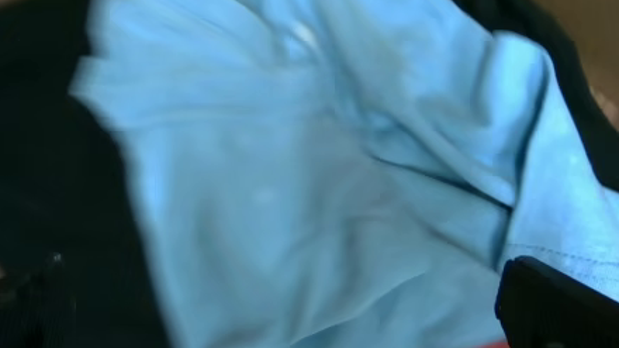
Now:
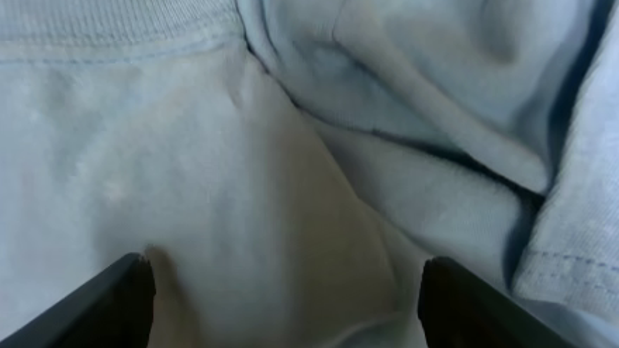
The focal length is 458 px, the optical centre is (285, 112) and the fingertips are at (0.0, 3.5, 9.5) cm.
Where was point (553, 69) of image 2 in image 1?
[514, 131]
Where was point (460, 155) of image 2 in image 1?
[462, 182]
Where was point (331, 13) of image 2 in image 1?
[383, 95]
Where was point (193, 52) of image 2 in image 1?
[298, 117]
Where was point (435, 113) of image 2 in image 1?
[446, 156]
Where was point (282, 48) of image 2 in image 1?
[351, 115]
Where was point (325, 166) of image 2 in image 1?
[382, 187]
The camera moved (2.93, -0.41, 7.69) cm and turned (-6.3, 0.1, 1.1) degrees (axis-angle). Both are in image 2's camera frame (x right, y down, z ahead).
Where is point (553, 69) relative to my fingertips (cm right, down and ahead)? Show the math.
In image 1: (514, 131)
Lens distortion: small
Corrected for the turn = (514, 131) rotated by (6.3, -0.1, -1.1) degrees = (513, 76)
Disparity in x = 513 - 553 = -40 px
Pixels from centre = 513 - 285 = 228 px
Depth = (focal length * move right - pixels from centre * move ahead) / disparity = (458 * 2.93 - 228 * 7.69) / (-40) = (1341.94 - 1753.32) / (-40) = -411.38 / (-40) = 10.3 cm
Right of the camera = (x - centre x) * depth / focal length = (553 - 285) * 10.3 / 458 = 6.0 cm
Down from the camera = (y - centre y) * depth / focal length = (69 - 112) * 10.3 / 458 = -1.0 cm
Offset = (right, down, depth) - fingertips = (6.0, -1.0, 10.3) - (0.0, 3.5, 9.5) = (6.0, -4.5, 0.8) cm
Between the fingers? no
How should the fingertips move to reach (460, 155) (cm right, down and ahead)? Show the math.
In image 1: (462, 182)
Lens distortion: small
Corrected for the turn = (462, 182) rotated by (6.3, -0.1, -1.1) degrees = (460, 128)
Disparity in y = 128 - 155 = -27 px
Pixels from centre = 128 - 112 = 16 px
Depth = (focal length * move down - pixels from centre * move ahead) / disparity = (458 * (-0.41) - 16 * 7.69) / (-27) = (-187.78 - 123.04) / (-27) = -310.82 / (-27) = 11.5 cm
Right of the camera = (x - centre x) * depth / focal length = (460 - 285) * 11.5 / 458 = 4.4 cm
Down from the camera = (y - centre y) * depth / focal length = (155 - 112) * 11.5 / 458 = 1.1 cm
Offset = (right, down, depth) - fingertips = (4.4, 1.1, 11.5) - (0.0, 3.5, 9.5) = (4.4, -2.4, 2.0) cm
Between the fingers? no
